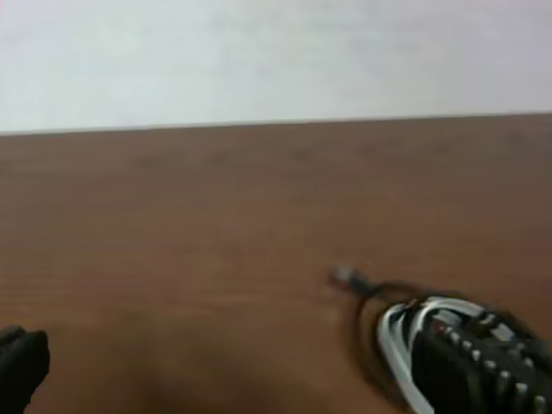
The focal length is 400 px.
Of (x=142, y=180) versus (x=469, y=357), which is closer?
(x=469, y=357)

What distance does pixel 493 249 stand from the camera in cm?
42.1

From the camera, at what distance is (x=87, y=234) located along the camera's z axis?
1.248ft

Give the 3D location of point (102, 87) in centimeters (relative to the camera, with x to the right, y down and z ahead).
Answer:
(-24.1, -16.6, 53.4)

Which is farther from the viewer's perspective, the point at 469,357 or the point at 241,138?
the point at 241,138

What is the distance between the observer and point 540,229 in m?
0.456

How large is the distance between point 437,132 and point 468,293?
334mm

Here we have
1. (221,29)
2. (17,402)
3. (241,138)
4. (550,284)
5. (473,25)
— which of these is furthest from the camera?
(473,25)

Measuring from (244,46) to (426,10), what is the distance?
0.256 meters

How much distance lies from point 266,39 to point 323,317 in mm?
389

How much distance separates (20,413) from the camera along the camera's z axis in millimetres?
82

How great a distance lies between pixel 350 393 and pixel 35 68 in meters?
0.529

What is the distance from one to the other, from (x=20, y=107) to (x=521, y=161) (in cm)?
69.0

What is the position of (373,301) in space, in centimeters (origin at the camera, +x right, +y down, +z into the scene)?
(8.1, 8.0, 35.1)

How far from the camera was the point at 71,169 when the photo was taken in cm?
47.1

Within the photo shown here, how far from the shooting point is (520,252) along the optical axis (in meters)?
0.422

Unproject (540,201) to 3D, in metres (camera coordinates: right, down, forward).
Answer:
(0.305, -0.007, 0.501)

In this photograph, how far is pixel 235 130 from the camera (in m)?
0.589

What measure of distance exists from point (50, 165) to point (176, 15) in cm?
24.9

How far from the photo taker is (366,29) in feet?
1.884

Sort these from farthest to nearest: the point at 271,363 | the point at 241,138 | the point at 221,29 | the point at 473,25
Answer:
the point at 473,25, the point at 241,138, the point at 221,29, the point at 271,363

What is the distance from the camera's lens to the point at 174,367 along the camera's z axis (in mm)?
281

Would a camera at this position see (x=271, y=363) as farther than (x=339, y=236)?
No
